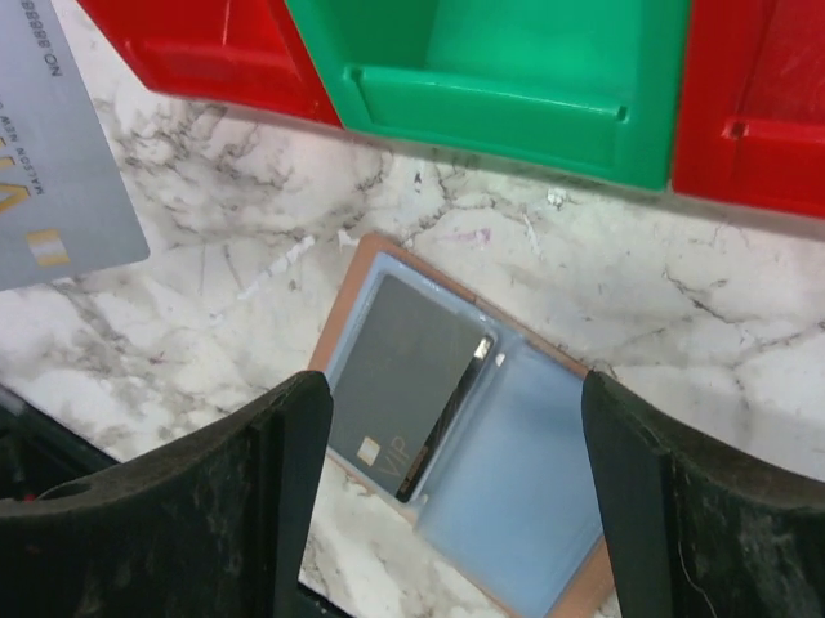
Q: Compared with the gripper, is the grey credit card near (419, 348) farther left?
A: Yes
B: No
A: A: Yes
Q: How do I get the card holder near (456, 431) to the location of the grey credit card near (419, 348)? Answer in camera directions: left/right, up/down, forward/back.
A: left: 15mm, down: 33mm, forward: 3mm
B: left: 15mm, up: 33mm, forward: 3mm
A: B: left: 15mm, up: 33mm, forward: 3mm
